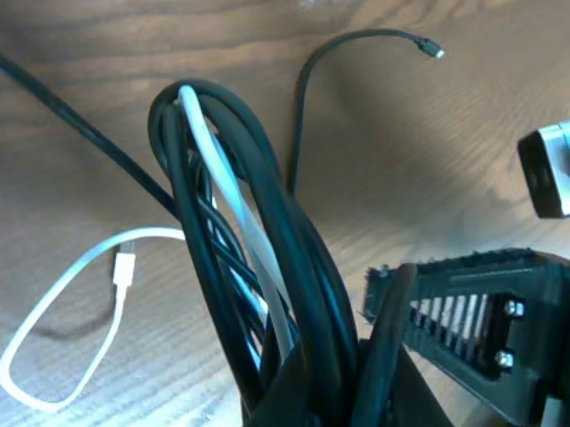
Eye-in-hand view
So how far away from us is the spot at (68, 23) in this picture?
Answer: 0.280 meters
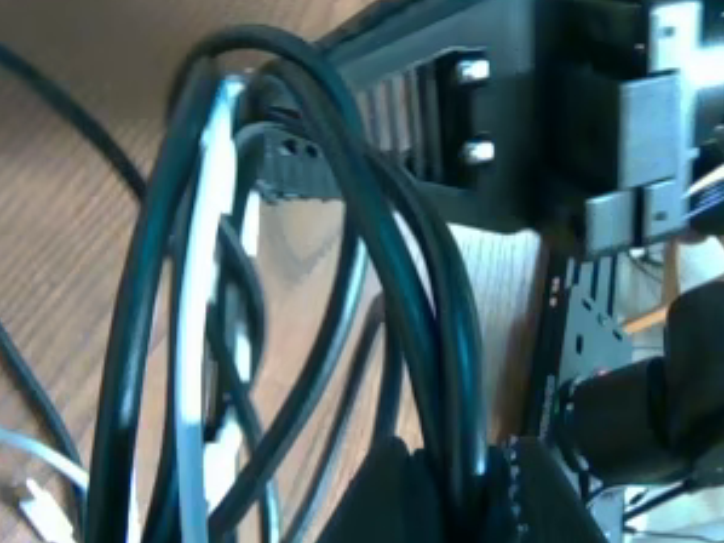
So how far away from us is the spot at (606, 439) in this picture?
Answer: 0.416 meters
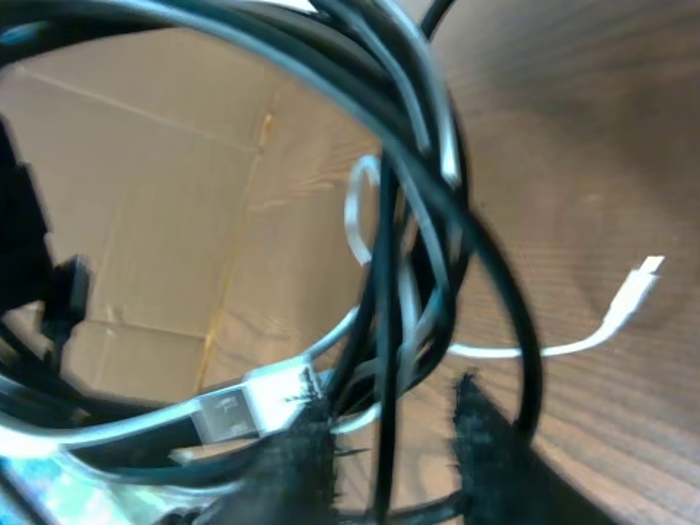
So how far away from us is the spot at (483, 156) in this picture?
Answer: 0.308 meters
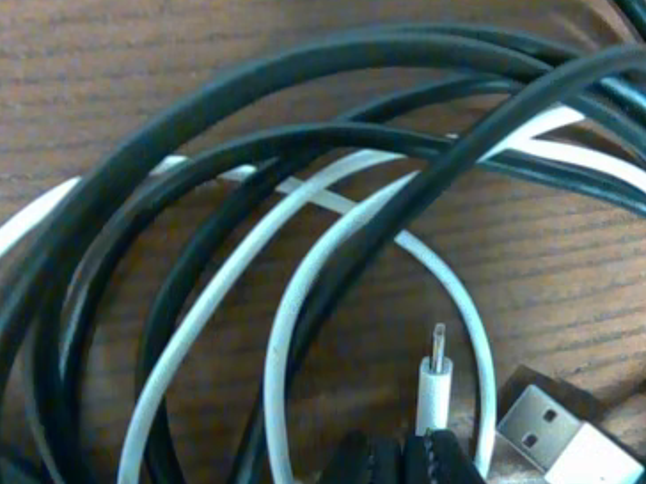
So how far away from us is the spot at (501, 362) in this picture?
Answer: 0.110 meters
